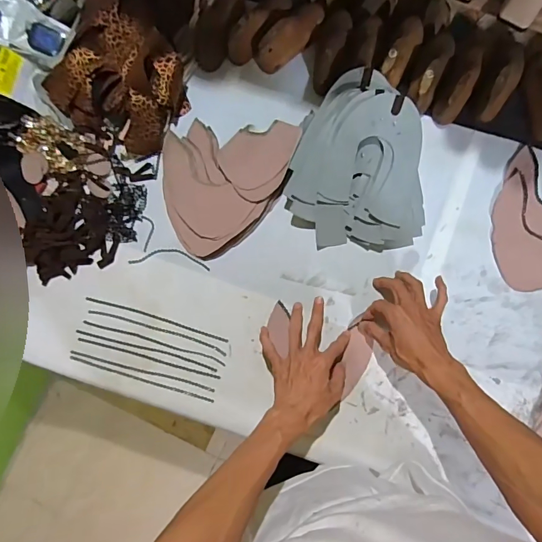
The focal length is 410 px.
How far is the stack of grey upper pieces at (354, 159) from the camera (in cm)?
60.8
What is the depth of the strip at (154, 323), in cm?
64.7
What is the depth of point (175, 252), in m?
0.653
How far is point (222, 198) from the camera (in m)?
0.629
